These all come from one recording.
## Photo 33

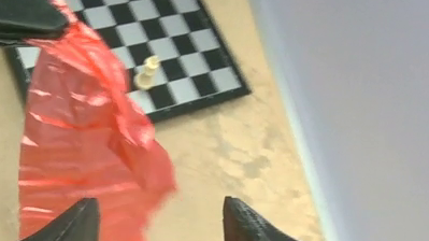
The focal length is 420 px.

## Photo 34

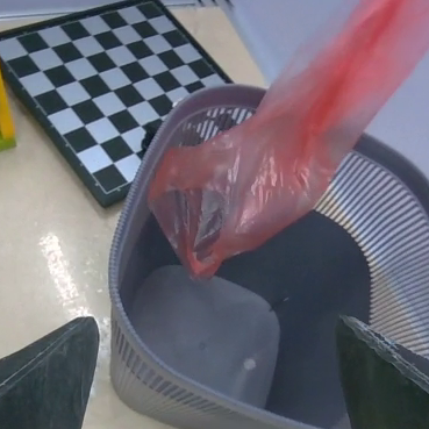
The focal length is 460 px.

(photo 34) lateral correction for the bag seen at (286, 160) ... Right.
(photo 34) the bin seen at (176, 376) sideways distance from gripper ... Left: 23 mm.
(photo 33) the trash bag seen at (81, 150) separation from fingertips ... 101 mm.
